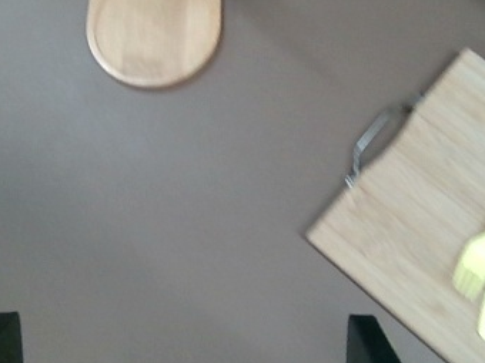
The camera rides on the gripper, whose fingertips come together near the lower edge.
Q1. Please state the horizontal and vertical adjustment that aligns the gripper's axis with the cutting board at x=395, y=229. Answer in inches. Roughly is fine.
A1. right by 6 inches / down by 2 inches

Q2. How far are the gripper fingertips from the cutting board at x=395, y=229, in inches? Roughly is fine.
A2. 14 inches

